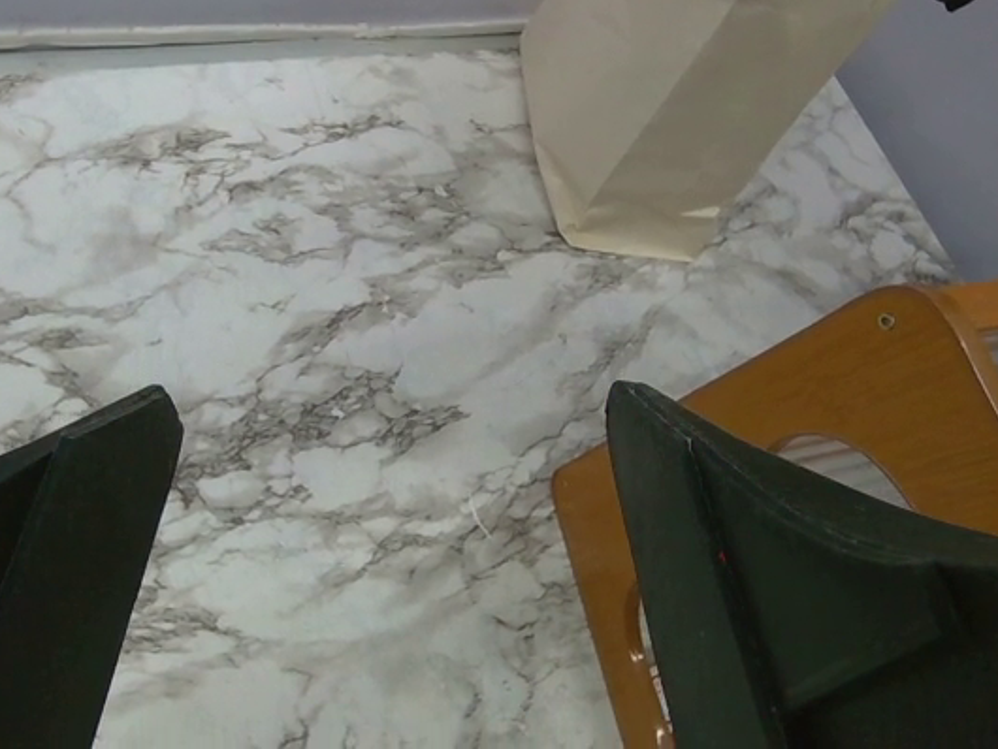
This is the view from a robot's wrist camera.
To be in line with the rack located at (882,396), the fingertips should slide 17.3 cm to the right.
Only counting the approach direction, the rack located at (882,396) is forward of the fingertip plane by 6.3 cm.
